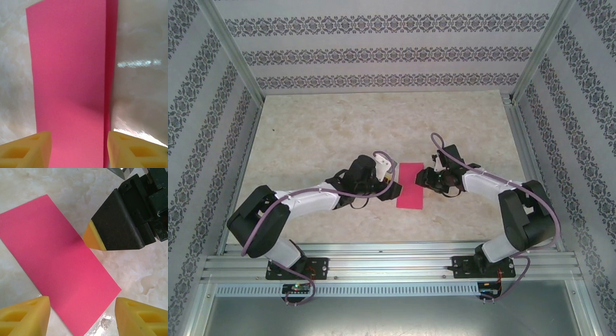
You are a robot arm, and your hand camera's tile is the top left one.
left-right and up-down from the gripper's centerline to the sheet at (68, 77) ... left: 1.0 cm and up: 2.4 cm
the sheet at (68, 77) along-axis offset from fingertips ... 5.0 cm
